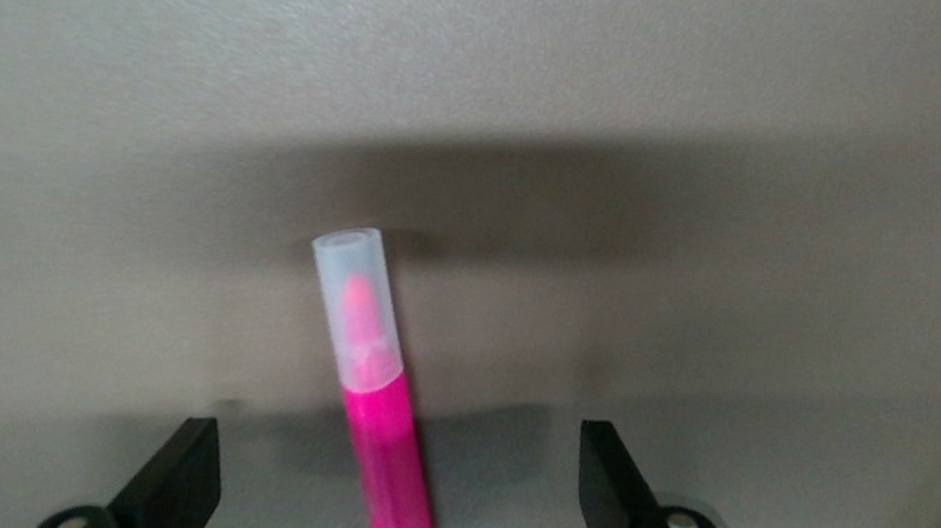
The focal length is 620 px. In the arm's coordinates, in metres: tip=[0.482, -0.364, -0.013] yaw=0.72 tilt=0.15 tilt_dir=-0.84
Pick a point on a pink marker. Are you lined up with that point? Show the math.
Pink marker: at (348, 255)
Spot straight below the gripper: (401, 434)
Gap right in the image ~ -0.009 m
Gap up in the image ~ 0.055 m
Image right, in the arm's axes = (cos(yaw), sin(yaw)) = (cos(0.72), sin(0.72)) = (0.752, 0.659)
Image up, in the arm's axes = (-sin(yaw), cos(yaw)) = (-0.659, 0.752)
Move = gap right * image right + gap up * image up = -0.009 * (0.752, 0.659) + 0.055 * (-0.659, 0.752) = (-0.043, 0.035) m
Target = tip + move = (0.482, -0.364) + (-0.043, 0.035) = (0.439, -0.329) m
Distance to move = sqrt((-0.043)**2 + 0.035**2) = 0.055 m
Lined up (within 0.02 m)? 0.055 >= 0.02, so no
